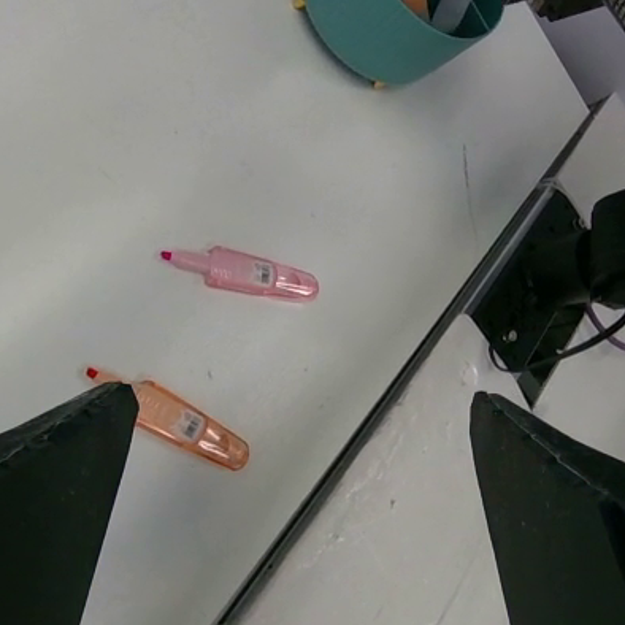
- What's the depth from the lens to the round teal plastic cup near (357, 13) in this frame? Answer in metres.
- 0.437 metres.
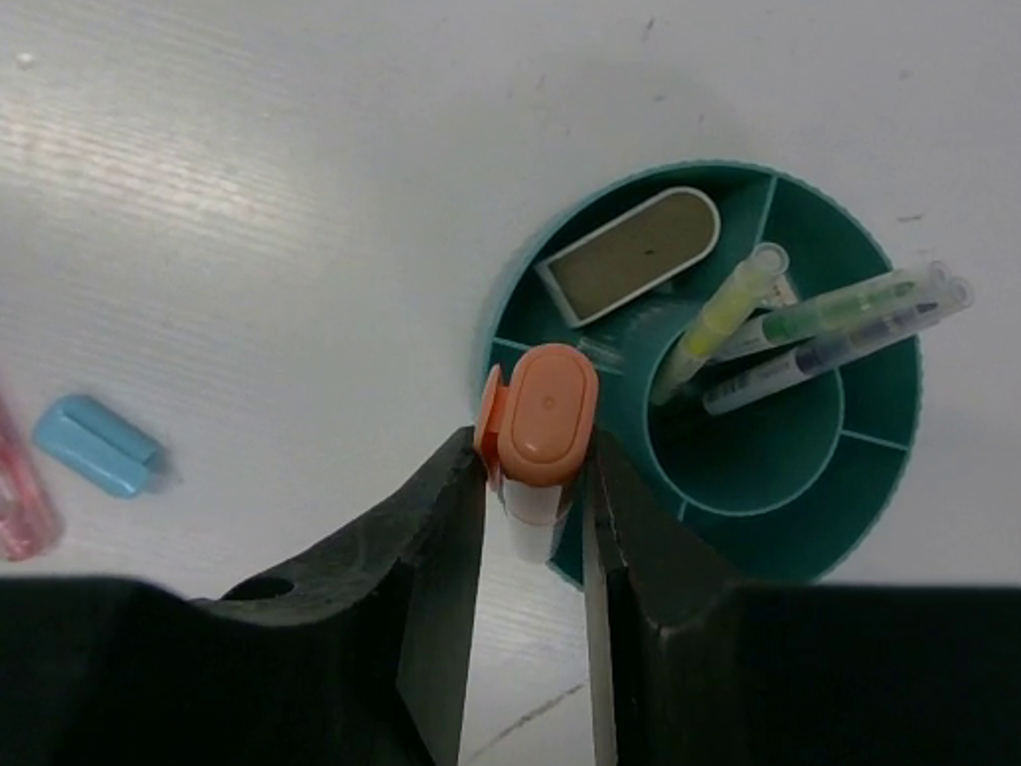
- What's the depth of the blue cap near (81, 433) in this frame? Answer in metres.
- 0.288 metres.
